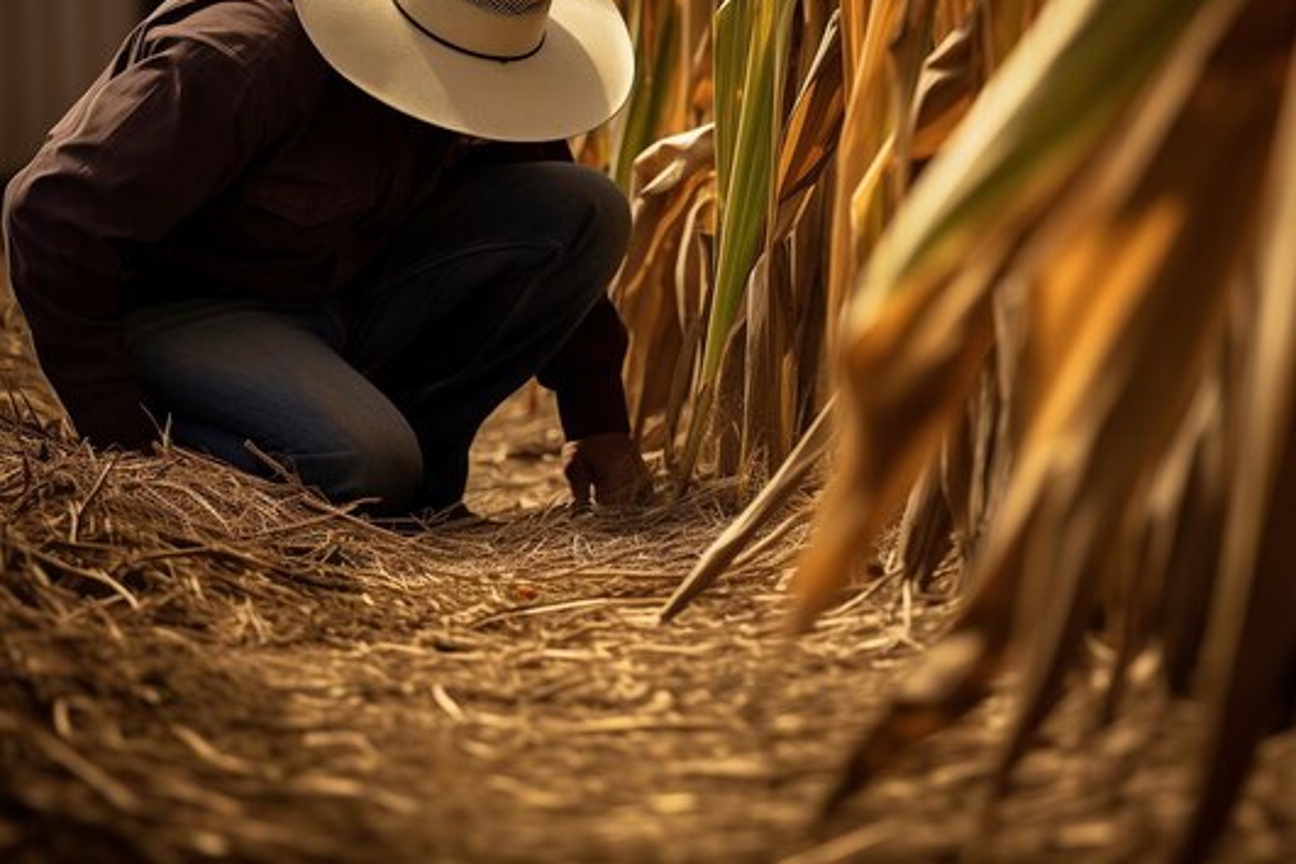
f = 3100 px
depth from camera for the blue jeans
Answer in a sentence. It's about 3.42 meters away.
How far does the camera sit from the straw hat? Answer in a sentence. That's 3.18 meters.
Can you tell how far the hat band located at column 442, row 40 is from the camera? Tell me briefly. Somewhere near 3.19 meters.
